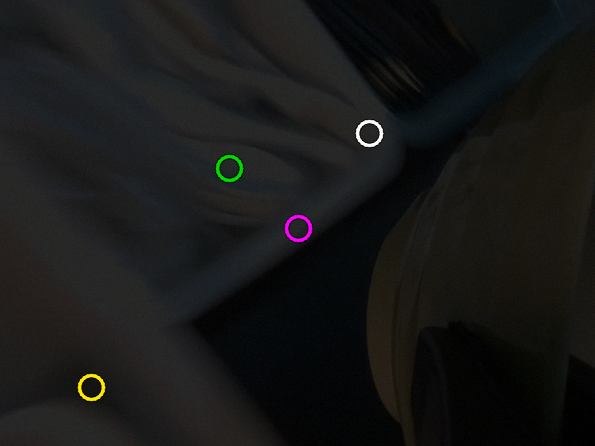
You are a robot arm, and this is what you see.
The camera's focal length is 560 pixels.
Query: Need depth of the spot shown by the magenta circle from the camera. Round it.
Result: The camera depth at the spot shown by the magenta circle is 0.38 meters.
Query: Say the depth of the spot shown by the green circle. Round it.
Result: The range from the camera to the spot shown by the green circle is 0.37 meters.
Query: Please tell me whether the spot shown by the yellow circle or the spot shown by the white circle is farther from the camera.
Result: Seen from the camera, of the spot shown by the yellow circle and the spot shown by the white circle the further one is the spot shown by the white circle.
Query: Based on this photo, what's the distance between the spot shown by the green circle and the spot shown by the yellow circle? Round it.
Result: From the spot shown by the green circle to the spot shown by the yellow circle it is 0.16 meters.
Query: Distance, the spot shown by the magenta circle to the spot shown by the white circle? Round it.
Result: The 3D distance between the spot shown by the magenta circle and the spot shown by the white circle comes to 0.08 meters.
